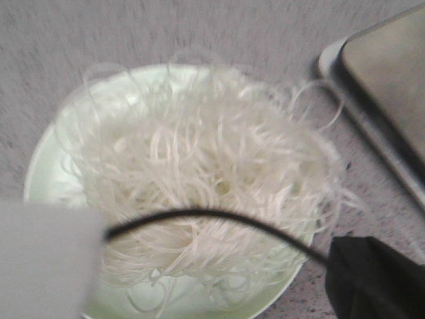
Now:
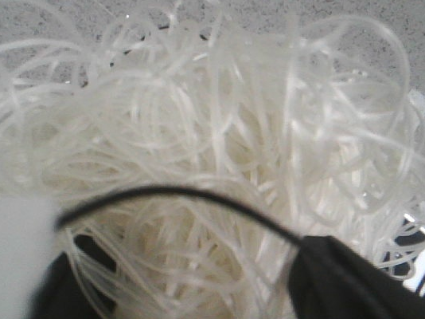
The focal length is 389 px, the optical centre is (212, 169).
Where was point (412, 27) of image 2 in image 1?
out of view
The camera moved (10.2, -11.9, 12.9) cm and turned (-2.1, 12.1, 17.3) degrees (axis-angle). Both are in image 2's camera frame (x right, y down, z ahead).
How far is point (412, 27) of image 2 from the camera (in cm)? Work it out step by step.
Match in image 1: out of view, so can't triangulate
Depth by eye: about 29.4 cm
